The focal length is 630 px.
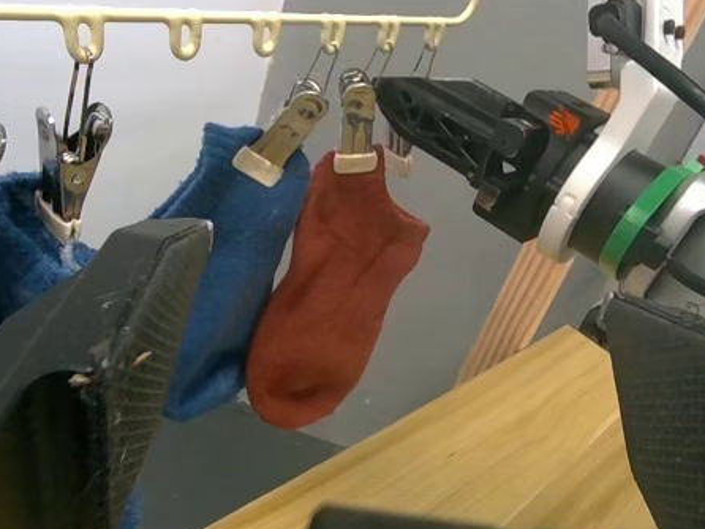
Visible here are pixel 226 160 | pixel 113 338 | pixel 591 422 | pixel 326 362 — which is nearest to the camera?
pixel 113 338

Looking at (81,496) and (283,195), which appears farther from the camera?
(283,195)

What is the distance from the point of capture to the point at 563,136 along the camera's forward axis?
0.234 metres

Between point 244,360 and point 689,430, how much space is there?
275 millimetres

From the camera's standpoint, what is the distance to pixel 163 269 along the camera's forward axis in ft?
0.261

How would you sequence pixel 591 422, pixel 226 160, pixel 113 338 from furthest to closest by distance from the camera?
pixel 591 422 → pixel 226 160 → pixel 113 338

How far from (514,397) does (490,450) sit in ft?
0.229

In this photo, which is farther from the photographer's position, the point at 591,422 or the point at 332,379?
the point at 591,422

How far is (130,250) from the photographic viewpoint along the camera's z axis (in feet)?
0.268

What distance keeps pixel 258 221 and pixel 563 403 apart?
1.165ft

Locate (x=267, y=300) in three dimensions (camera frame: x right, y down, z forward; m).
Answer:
(-0.042, 0.018, 0.310)

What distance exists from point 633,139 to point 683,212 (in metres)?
0.032

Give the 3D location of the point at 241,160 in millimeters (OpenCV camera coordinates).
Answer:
(-42, -39, 235)

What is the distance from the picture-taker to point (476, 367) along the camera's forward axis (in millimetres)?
674

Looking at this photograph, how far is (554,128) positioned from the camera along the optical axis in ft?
0.773

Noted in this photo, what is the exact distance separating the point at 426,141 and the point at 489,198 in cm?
3.6

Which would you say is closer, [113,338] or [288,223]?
[113,338]

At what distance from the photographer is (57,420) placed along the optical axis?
0.065 meters

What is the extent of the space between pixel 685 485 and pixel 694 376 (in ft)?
0.046

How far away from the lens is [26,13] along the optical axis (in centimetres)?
15.4

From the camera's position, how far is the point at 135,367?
7.0 cm

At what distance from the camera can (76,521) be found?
7.2cm

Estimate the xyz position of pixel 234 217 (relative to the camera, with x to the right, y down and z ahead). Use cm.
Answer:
(-4.8, -1.9, 25.3)
